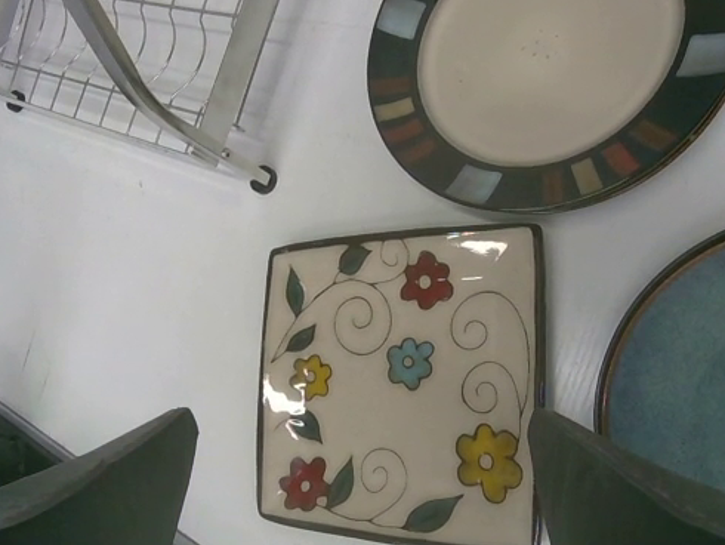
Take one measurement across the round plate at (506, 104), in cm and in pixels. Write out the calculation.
Actual size ≈ 20.7 cm
Opposite edges: (370, 102), (721, 102)
Size in the image = 721 - 370 = 351 px
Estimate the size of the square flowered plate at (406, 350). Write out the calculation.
Actual size ≈ 21.4 cm
Opposite edges: (396, 543), (407, 232)
Size in the image = √((407 - 396)² + (543 - 232)²) = 311 px
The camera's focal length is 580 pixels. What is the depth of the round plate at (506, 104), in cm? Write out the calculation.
Depth = focal length × actual size / size in the image = 580 × 20.7 / 351 = 34.2 cm
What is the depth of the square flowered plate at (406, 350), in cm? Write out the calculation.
Depth = focal length × actual size / size in the image = 580 × 21.4 / 311 = 39.9 cm
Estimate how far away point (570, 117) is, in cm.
34.7
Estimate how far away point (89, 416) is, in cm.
56.5
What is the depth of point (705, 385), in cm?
31.8
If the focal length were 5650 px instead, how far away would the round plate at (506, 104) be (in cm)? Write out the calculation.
Depth = focal length × actual size / size in the image = 5650 × 20.7 / 351 = 333.2 cm
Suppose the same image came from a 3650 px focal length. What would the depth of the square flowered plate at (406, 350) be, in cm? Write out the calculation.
Depth = focal length × actual size / size in the image = 3650 × 21.4 / 311 = 251.2 cm
